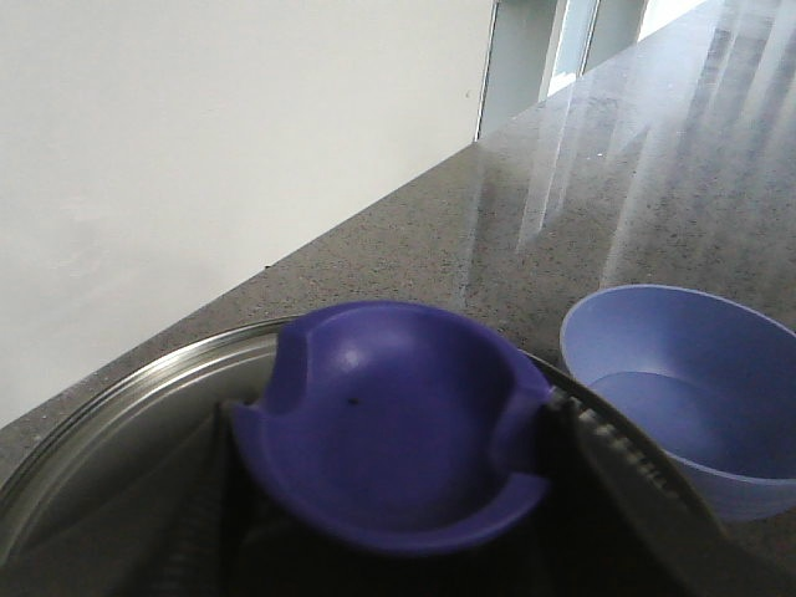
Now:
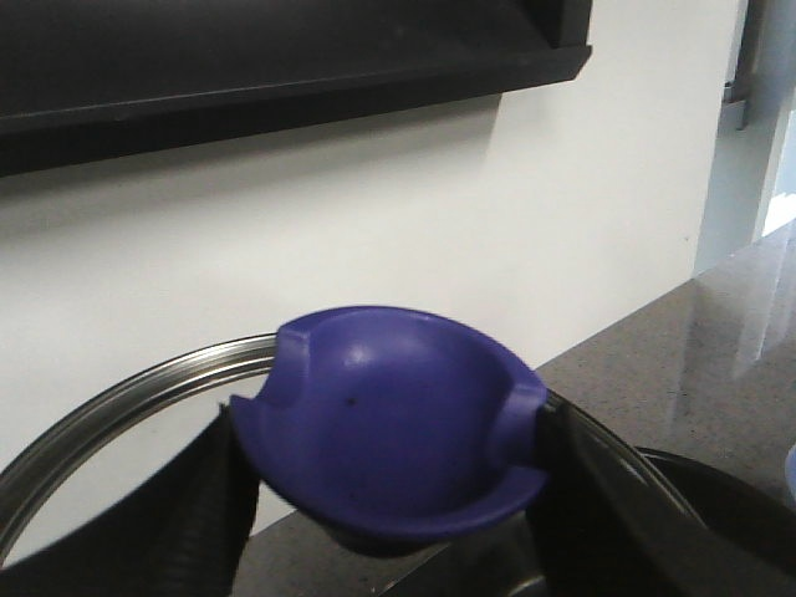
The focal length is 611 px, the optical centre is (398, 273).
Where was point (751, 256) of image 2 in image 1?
[534, 118]
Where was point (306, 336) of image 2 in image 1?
moved
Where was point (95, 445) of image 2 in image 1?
moved
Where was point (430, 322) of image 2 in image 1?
moved
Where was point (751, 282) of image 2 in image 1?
[532, 144]
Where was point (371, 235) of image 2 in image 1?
out of view
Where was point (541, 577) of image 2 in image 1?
on the gripper
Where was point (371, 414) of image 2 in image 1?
moved
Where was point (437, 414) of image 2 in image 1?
moved
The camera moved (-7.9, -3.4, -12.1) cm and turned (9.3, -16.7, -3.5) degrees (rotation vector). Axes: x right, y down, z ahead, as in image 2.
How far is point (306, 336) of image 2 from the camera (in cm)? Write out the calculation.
Match in image 1: it moved, so can't triangulate
Depth ≈ 12.2 cm
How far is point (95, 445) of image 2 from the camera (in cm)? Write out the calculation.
Match in image 1: it moved, so can't triangulate
Depth ≈ 14.8 cm
